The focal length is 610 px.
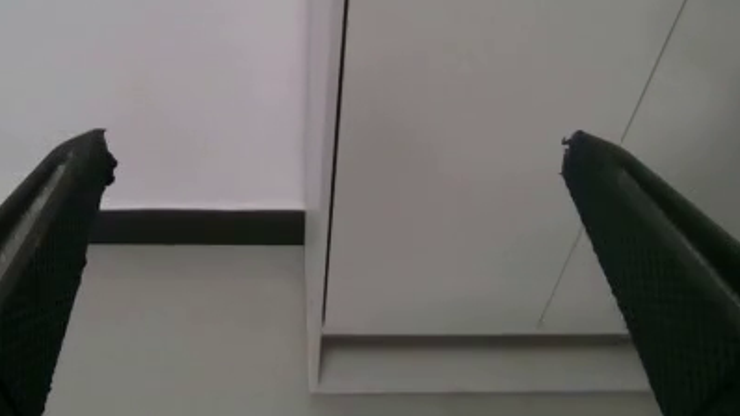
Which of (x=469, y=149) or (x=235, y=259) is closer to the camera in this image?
(x=469, y=149)

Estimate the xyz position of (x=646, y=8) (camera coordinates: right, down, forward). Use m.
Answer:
(0.215, -0.158, 0.497)

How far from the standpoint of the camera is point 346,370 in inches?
33.20

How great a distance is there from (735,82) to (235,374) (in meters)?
0.670

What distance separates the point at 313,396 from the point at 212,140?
0.389 metres

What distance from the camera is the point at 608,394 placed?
914mm

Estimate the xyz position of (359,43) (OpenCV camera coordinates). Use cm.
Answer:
(-1.0, -13.0, 47.4)

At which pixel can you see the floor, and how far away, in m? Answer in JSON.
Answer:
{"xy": [164, 333], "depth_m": 0.864}

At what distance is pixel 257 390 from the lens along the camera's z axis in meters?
0.827

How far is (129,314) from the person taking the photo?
0.873 metres

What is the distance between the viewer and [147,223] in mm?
932

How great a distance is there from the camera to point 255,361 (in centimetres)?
85.5

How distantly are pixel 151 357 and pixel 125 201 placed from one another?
248mm

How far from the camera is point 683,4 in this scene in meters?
0.500

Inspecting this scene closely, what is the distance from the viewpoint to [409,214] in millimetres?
614

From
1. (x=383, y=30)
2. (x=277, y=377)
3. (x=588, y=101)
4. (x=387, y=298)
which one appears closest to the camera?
(x=383, y=30)

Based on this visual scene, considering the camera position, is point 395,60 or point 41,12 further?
point 41,12

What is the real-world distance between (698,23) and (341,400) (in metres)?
0.606
